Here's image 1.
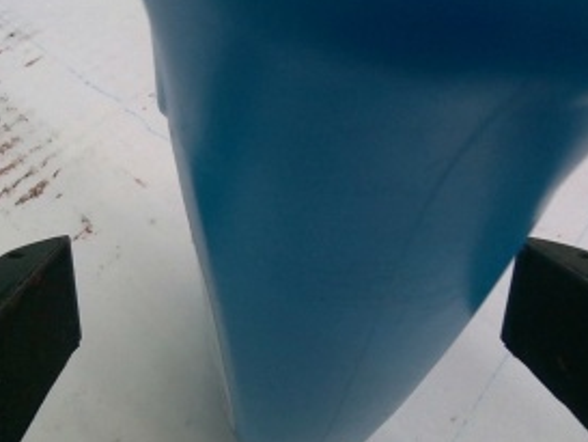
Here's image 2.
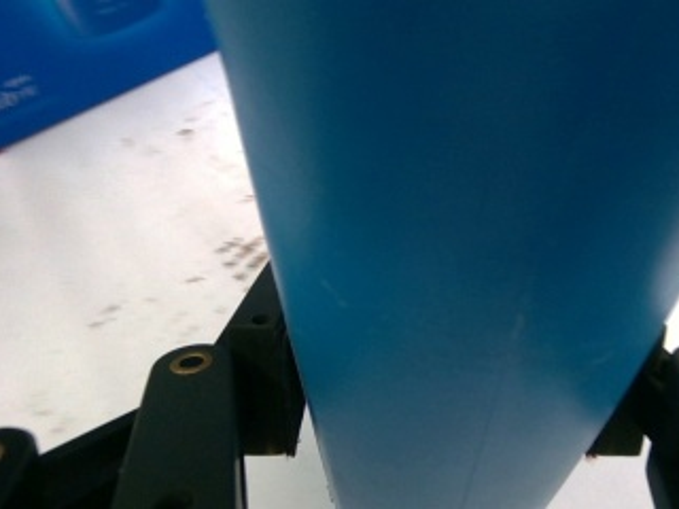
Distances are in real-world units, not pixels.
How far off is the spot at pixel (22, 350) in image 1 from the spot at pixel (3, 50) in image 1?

About 25.1 centimetres, straight-line.

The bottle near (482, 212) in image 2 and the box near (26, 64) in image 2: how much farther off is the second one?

Roughly 28.3 centimetres farther from the camera.

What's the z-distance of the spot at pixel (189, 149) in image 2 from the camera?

Maybe 32.4 centimetres.

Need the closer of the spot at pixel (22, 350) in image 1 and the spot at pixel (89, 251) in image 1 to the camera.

The spot at pixel (22, 350) in image 1 is closest.

